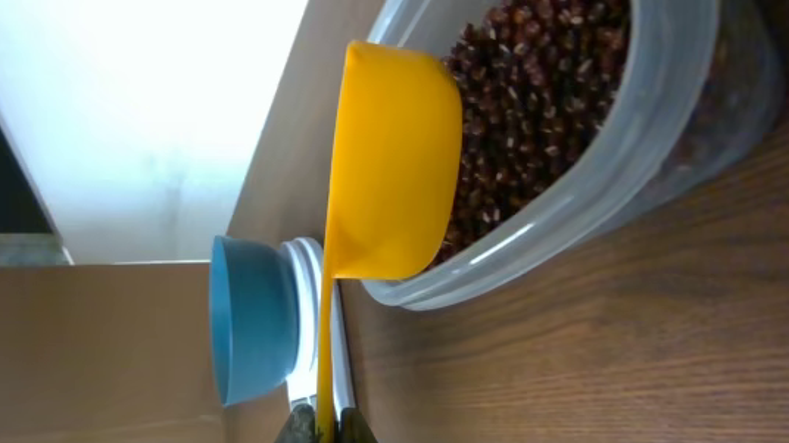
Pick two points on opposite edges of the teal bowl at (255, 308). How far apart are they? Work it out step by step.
Real size ~ 14.2 cm
Edges: (250, 241), (258, 396)
Size in pixels = sqrt((258 - 250)**2 + (396 - 241)**2) = 155 px
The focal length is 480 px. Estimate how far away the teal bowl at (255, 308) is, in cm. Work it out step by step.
Distance from the camera = focal length * real size / size in pixels = 480 * 14.2 / 155 = 44.0 cm
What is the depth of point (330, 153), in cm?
47.5
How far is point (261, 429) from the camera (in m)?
0.787
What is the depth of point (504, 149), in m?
0.180
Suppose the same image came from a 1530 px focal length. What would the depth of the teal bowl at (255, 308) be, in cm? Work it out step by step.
Distance from the camera = focal length * real size / size in pixels = 1530 * 14.2 / 155 = 140.2 cm
